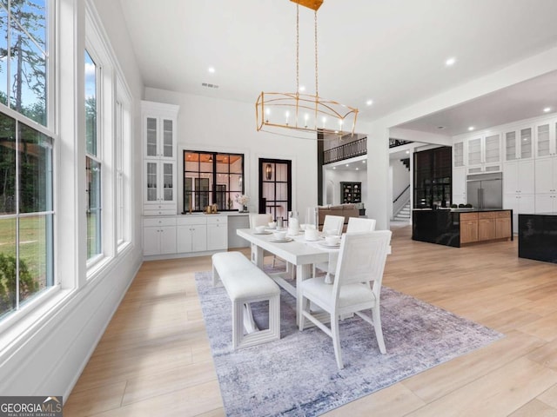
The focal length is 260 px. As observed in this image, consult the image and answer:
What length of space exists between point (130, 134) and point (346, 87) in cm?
415

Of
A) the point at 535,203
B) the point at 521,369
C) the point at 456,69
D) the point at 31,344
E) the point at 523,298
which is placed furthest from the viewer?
the point at 535,203

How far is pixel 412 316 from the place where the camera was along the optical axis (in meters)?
2.49

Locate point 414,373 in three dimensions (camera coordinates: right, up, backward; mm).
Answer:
(886, -1078, -1669)

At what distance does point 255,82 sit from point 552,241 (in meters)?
6.08

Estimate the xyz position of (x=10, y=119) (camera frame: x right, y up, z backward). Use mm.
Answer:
(-1246, 414, -1190)

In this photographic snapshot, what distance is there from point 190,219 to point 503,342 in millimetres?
4759

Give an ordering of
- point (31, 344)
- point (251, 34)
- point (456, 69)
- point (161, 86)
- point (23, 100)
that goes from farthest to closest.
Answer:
point (161, 86), point (456, 69), point (251, 34), point (23, 100), point (31, 344)

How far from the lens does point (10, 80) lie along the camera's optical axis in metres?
1.20

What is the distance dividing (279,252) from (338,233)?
127 centimetres

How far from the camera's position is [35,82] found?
1430 millimetres

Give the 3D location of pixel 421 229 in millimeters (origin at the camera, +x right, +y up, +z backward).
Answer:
(3836, -571, -6875)

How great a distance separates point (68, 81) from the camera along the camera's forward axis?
1.64 m

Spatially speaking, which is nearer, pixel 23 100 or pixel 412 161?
pixel 23 100

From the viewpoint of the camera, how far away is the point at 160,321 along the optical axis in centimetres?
243

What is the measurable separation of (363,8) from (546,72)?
3241mm

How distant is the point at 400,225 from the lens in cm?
1112

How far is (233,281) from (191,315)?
0.80m

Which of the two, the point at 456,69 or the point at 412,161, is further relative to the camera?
the point at 412,161

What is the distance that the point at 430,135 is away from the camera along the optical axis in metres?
8.83

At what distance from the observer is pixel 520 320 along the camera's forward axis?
7.85 feet

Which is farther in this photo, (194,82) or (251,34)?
(194,82)

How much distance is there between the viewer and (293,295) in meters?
2.78
